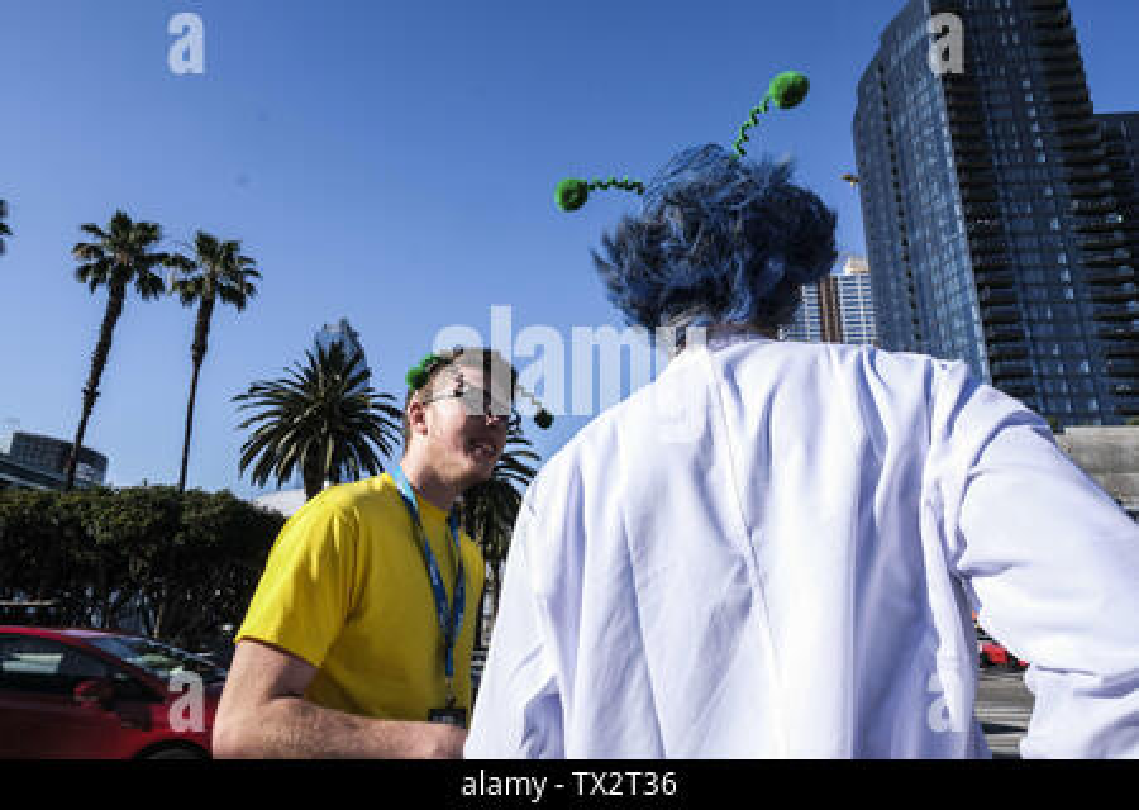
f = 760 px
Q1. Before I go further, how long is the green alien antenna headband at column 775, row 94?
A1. About 32 cm

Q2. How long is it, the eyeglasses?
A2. About 16 cm

